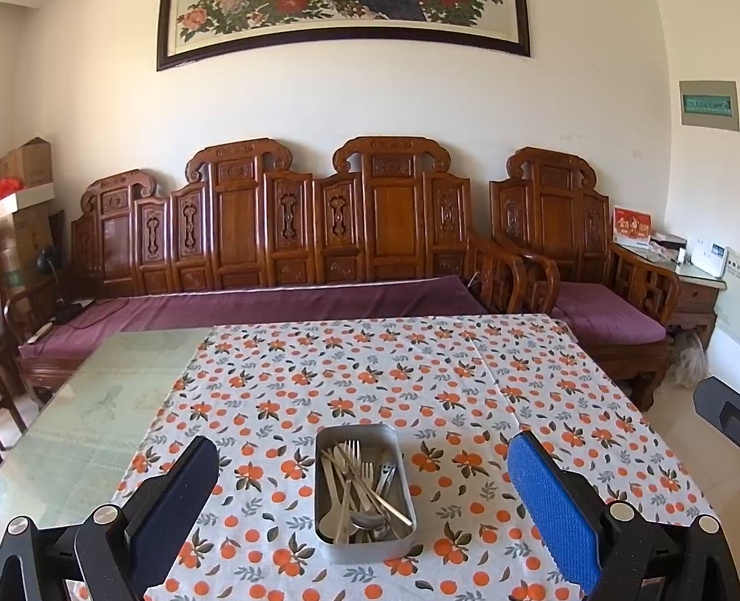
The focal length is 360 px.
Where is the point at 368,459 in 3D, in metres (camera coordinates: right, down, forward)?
(-0.002, 0.247, 0.522)

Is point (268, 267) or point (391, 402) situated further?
point (268, 267)

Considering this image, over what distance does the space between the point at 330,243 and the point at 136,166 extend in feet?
3.68

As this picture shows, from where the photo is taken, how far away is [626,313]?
1.24m

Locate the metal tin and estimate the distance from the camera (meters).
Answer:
(365, 546), 0.339 meters

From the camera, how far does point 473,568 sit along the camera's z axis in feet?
1.12

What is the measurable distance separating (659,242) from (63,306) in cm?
324.1

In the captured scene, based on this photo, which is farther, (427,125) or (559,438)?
(427,125)

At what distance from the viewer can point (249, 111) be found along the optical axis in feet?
4.77

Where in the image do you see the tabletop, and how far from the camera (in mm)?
(482, 382), 713 mm

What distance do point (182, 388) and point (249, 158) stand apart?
46.07 inches

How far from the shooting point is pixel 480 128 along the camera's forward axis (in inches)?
59.82

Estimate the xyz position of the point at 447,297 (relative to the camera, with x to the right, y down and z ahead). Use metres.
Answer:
(0.307, -0.013, 1.407)

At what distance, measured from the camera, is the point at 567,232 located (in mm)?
1597

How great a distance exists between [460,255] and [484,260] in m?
0.25

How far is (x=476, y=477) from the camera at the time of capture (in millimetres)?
485

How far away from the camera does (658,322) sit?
1.21 metres

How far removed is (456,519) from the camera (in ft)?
1.36

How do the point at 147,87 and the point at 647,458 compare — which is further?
the point at 147,87
